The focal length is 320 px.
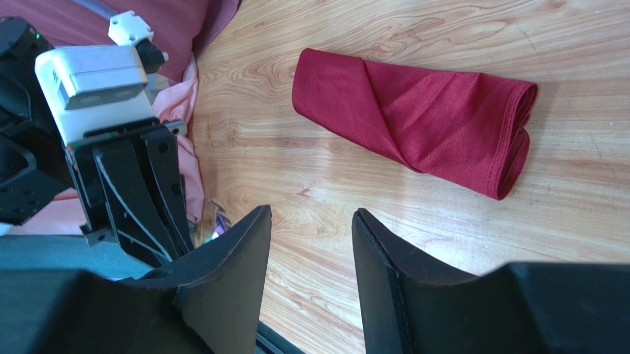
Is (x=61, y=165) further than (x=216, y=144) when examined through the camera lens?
No

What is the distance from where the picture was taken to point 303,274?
1.328 feet

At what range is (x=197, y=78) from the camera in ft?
2.064

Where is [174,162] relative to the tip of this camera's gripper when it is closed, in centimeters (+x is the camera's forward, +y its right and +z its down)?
(8.0, -9.8, -2.7)

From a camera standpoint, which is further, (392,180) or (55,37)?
(55,37)

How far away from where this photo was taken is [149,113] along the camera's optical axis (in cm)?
22.6

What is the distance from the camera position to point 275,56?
449mm

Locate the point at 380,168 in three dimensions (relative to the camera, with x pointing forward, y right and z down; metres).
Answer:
(0.323, 0.071, -0.008)

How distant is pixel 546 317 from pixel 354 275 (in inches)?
13.04

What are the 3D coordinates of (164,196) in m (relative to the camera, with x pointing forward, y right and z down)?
(0.226, -0.105, 0.015)

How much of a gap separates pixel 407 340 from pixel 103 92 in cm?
19.4

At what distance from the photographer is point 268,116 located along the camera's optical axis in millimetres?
460

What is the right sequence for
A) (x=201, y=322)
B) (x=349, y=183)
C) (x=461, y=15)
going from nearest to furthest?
1. (x=201, y=322)
2. (x=461, y=15)
3. (x=349, y=183)

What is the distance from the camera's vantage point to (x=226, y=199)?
0.546 meters

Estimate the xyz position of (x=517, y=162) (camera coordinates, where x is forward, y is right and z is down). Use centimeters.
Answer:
(23.2, 15.3, -1.0)

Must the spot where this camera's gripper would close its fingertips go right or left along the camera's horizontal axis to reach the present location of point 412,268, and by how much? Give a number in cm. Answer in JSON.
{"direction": "right", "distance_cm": 2.5}

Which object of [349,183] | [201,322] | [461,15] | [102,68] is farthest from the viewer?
[349,183]

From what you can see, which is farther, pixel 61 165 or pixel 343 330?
pixel 343 330

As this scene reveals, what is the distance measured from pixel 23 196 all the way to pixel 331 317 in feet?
1.054

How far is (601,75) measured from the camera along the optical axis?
0.203 m

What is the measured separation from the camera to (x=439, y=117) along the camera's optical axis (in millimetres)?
266

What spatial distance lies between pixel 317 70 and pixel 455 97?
152mm

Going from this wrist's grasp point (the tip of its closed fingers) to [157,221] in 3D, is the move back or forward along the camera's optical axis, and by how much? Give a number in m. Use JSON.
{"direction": "forward", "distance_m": 0.073}

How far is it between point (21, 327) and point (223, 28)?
23.83 inches

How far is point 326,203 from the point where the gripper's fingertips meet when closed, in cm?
22.9

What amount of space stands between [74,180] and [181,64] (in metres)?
0.453

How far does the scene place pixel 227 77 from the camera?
1.798 ft
